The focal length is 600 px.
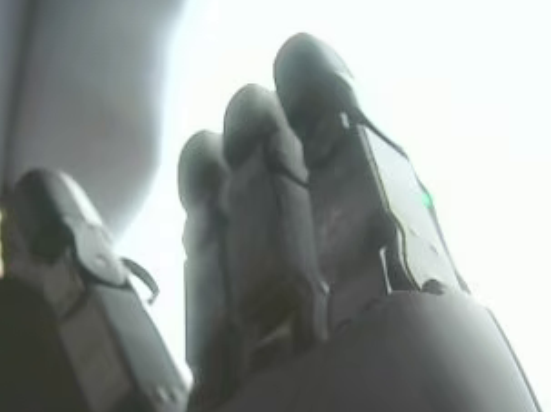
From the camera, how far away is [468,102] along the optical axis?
33.9cm

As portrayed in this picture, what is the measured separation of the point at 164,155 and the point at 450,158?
0.561 feet

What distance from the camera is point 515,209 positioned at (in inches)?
14.83

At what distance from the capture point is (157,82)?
0.356 m

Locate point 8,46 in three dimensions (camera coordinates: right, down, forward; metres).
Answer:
(-0.161, -0.096, 0.365)

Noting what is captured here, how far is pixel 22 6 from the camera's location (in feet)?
1.173

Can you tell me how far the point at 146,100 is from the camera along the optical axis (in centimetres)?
36.5

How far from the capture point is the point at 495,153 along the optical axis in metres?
0.355

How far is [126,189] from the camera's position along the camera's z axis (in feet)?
1.356

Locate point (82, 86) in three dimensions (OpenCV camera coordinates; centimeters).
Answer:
(-12.1, -7.5, 38.1)

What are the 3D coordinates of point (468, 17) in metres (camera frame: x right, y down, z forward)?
(0.089, -0.086, 0.313)

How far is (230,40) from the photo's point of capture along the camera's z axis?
346 millimetres

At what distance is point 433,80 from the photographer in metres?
0.334
